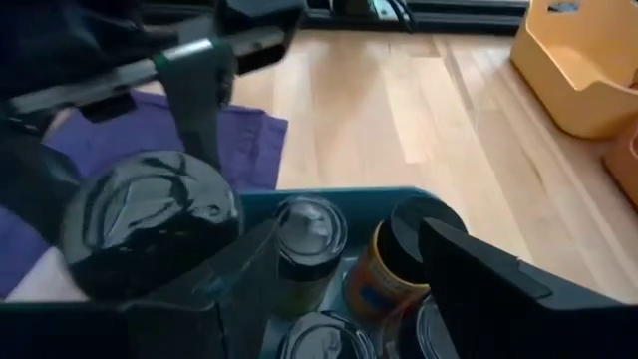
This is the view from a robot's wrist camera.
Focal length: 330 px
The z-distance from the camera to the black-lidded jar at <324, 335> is 14.1 centimeters.
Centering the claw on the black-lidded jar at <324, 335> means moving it 0.8 centimeters left and 5.7 centimeters down.
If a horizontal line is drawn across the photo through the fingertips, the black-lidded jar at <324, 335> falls below it.
